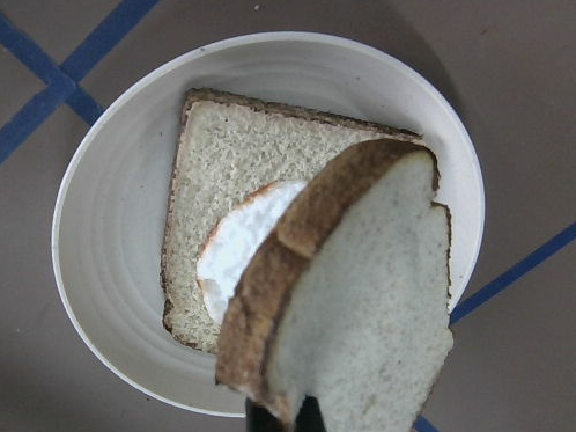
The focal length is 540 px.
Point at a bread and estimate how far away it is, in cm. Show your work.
Pixel: (336, 319)
Edges: (290, 425), (427, 150)
Size in the image = sqrt((427 - 290)^2 + (425 - 150)^2) = 307 px
Real size ≈ 8.5 cm
Distance from the camera = focal length * real size / size in the image = 540 * 8.5 / 307 = 15.0 cm
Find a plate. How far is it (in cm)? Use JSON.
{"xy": [112, 199], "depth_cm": 23.7}
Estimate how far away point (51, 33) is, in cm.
21.2
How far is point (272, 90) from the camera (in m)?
0.232
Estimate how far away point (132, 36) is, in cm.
21.7
